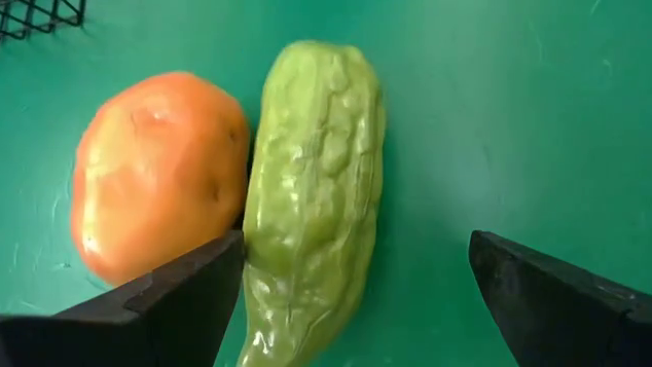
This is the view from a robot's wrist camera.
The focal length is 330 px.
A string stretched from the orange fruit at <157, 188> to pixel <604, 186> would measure 160 millimeters.
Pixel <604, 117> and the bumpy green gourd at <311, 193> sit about 116 millimeters from each other.
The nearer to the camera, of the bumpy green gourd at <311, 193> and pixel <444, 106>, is the bumpy green gourd at <311, 193>.
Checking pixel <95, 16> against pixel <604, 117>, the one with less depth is pixel <604, 117>.
